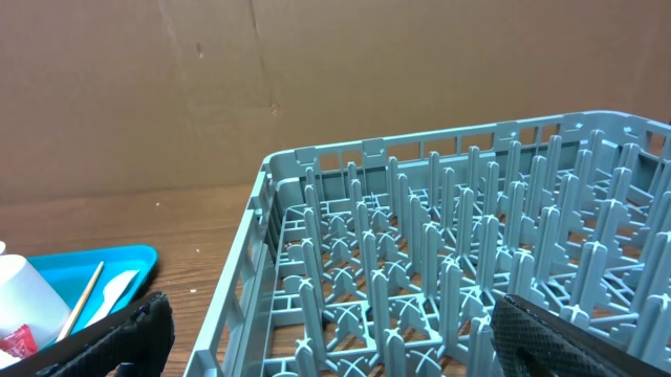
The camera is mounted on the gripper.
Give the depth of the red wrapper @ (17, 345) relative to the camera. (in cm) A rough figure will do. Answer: 30 cm
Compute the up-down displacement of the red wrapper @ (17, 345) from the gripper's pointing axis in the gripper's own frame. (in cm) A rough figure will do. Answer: down: 18 cm
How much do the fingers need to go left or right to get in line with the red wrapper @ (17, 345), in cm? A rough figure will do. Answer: left: 28 cm
